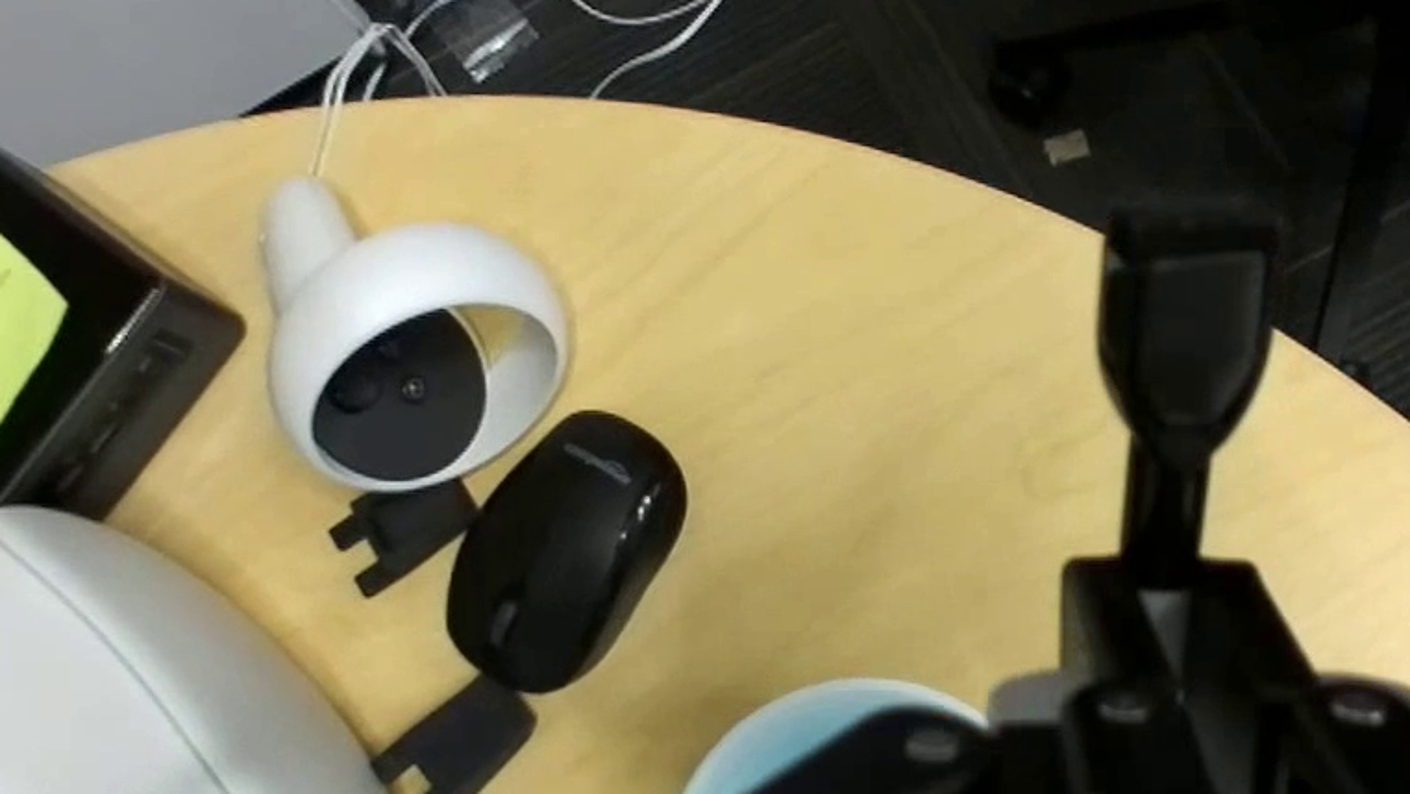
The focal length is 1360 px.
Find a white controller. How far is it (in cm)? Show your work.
Position in the image: (419, 359)
Edge pixels: (274, 316), (555, 399)
Size in the image = √((555 − 274)² + (399 − 316)²) = 293 px
Physical size ≈ 9.4 cm
Distance = focal length × physical size / size in the image = 1360 × 9.4 / 293 = 43.6 cm
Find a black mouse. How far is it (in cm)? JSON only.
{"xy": [565, 552], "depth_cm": 42.9}
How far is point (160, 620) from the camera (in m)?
0.40
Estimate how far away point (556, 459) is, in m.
0.44
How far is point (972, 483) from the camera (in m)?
0.45
